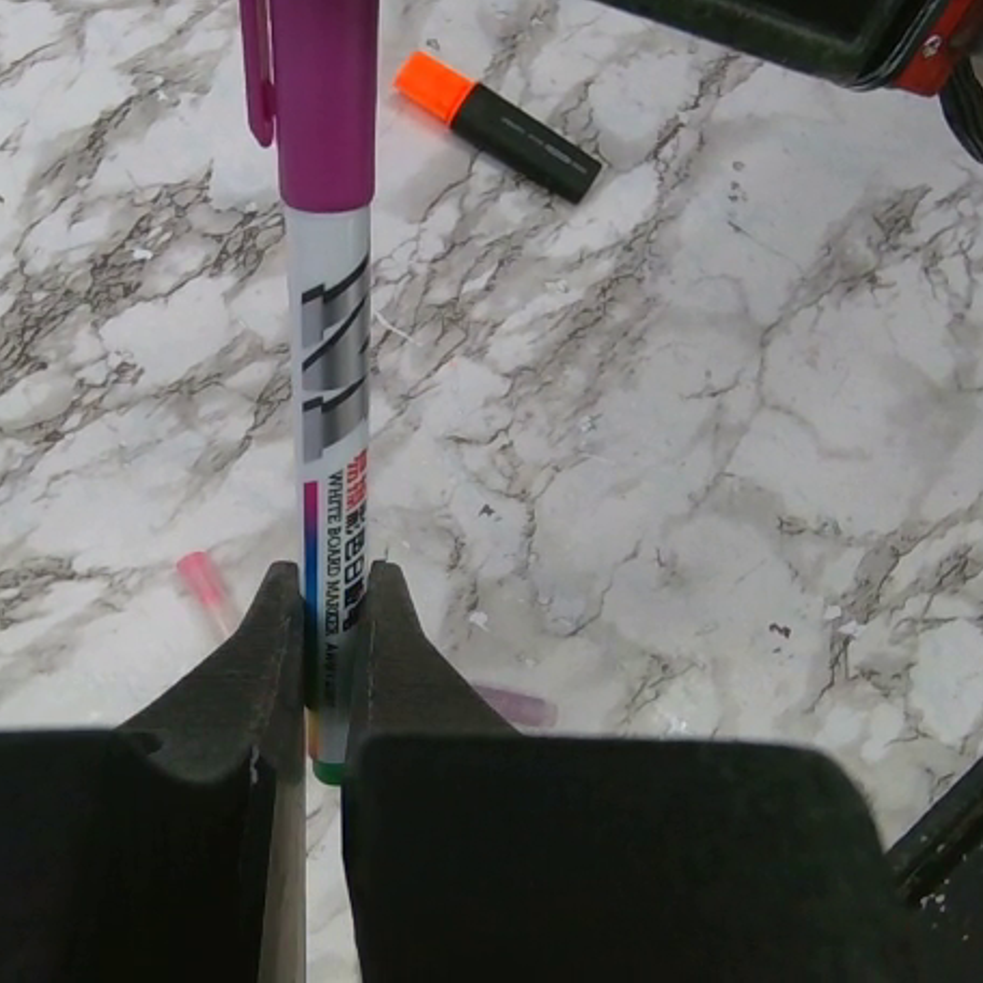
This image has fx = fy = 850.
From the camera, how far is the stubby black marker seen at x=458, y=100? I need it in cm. Estimated at 40.5 centimeters.
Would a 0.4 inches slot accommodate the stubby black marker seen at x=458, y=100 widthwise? No.
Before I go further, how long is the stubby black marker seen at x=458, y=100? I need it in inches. I'd put the stubby black marker seen at x=458, y=100 at 4.2 inches.
